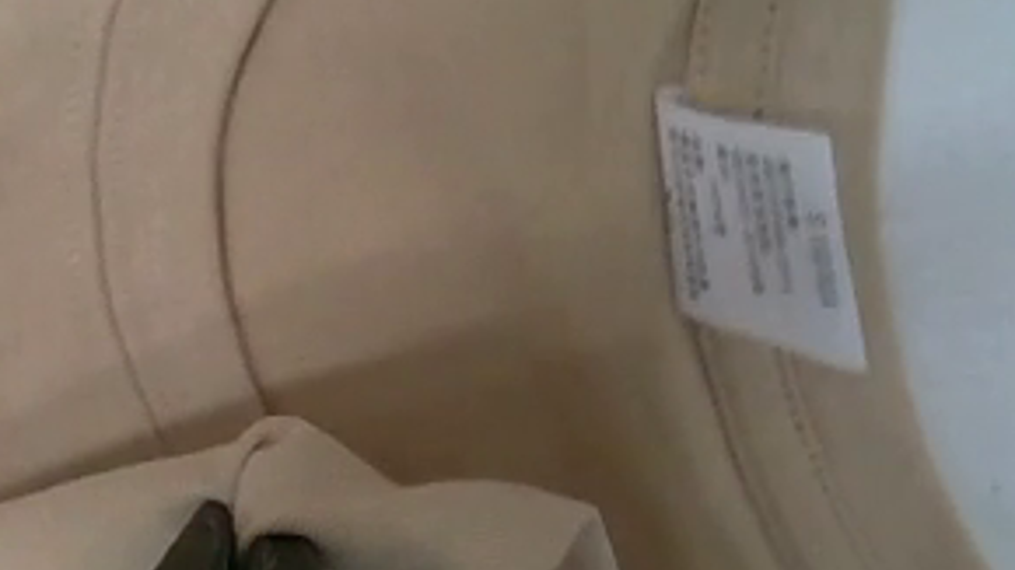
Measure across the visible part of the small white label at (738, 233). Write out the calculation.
Real size ≈ 2.1 cm
Opposite edges: (672, 243), (839, 219)
Size in the image = sqrt((839 - 672)^2 + (243 - 219)^2) = 169 px
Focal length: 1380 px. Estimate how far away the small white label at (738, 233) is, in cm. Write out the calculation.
Depth = focal length * real size / size in the image = 1380 * 2.1 / 169 = 17.1 cm
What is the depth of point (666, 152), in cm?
17.7
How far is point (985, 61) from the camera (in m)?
0.166
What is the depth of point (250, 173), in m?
0.187
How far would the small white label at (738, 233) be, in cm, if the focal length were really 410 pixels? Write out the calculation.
Depth = focal length * real size / size in the image = 410 * 2.1 / 169 = 5.1 cm
